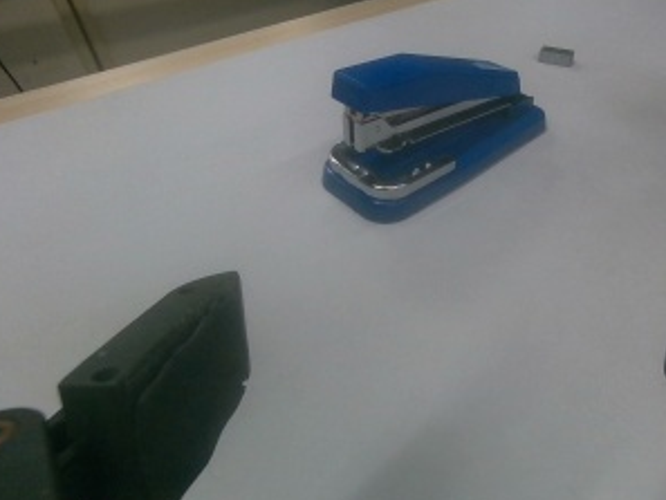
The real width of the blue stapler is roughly 0.068 m.
